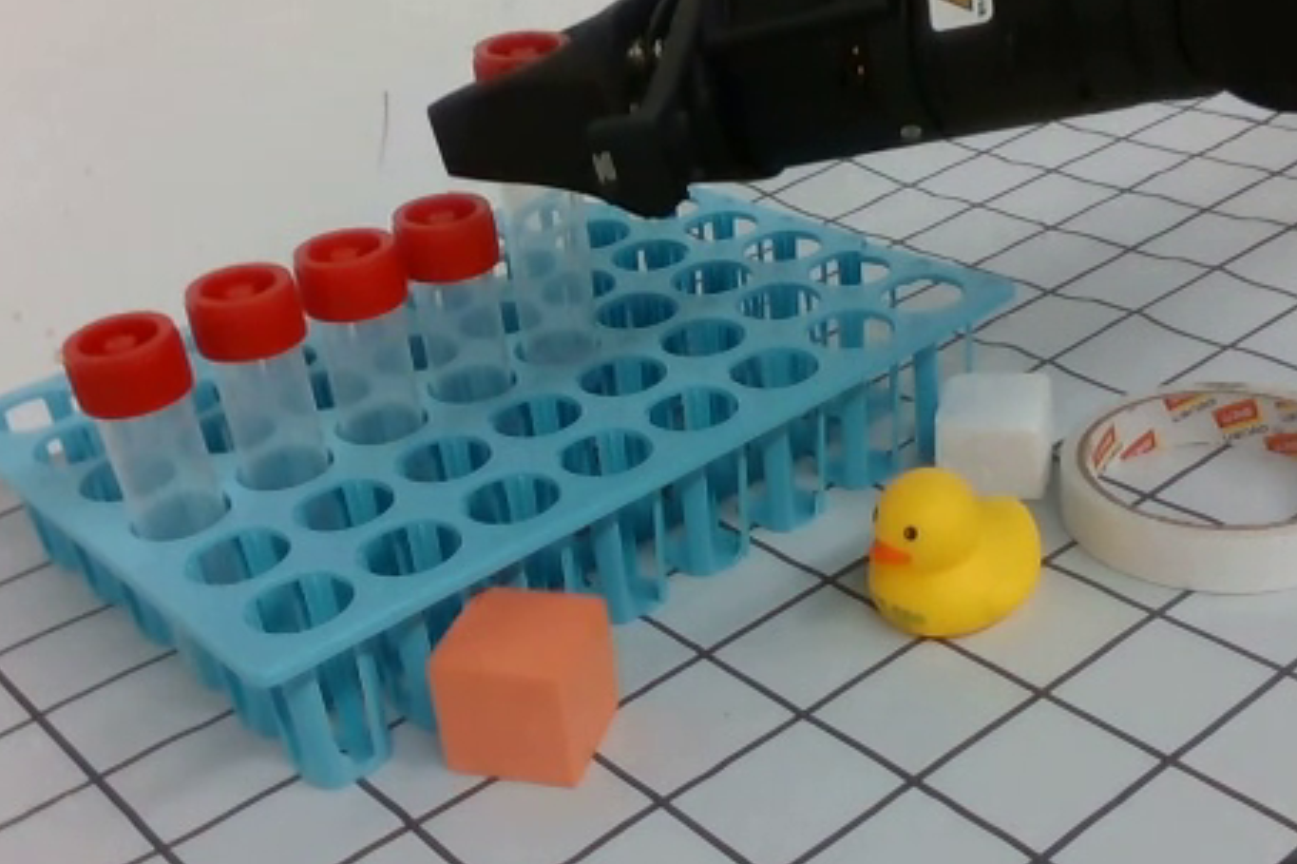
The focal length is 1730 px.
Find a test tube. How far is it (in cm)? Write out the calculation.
Location: (129, 369)
Edge pixels: (109, 316), (191, 535)
Apparent size = √((191 − 109)² + (535 − 316)²) = 234 px
True size ≈ 6.4 cm
Depth = focal length × true size ÷ apparent size = 1730 × 6.4 ÷ 234 = 47.3 cm
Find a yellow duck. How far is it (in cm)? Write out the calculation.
Location: (959, 560)
Edge pixels: (870, 553), (1039, 553)
Apparent size = 1039 − 870 = 169 px
True size ≈ 4.8 cm
Depth = focal length × true size ÷ apparent size = 1730 × 4.8 ÷ 169 = 49.1 cm
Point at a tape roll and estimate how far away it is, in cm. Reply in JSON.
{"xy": [1230, 560], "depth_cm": 48.4}
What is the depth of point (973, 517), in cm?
47.8
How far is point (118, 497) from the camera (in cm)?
50.2
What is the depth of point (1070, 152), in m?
0.81
